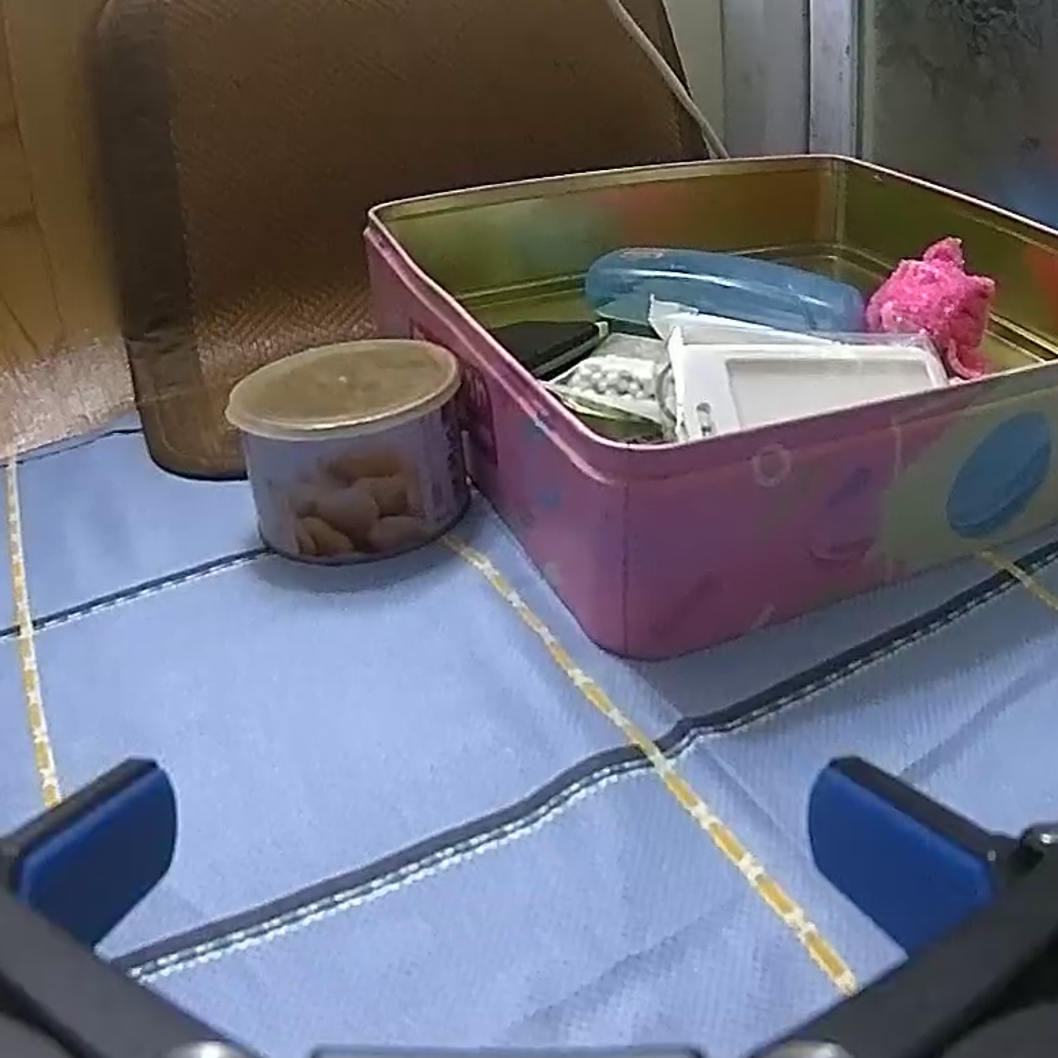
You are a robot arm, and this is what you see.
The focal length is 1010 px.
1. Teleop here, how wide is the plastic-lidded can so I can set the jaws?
7.2 cm
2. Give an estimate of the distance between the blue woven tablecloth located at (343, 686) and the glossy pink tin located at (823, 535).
14.3 cm
